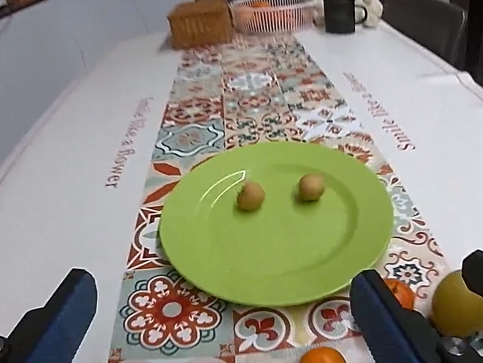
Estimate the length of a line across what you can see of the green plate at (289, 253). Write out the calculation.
Physical size: about 21.4 cm
Edge pixels: (159, 224), (392, 224)
Size in the image = 392 - 159 = 233 px
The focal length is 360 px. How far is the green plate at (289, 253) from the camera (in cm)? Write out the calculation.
Distance = focal length * physical size / size in the image = 360 * 21.4 / 233 = 33.1 cm
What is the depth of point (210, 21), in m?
0.86
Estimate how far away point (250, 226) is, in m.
0.34
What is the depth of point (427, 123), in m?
0.45
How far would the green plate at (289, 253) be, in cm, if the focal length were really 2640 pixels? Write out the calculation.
Distance = focal length * physical size / size in the image = 2640 * 21.4 / 233 = 242.5 cm
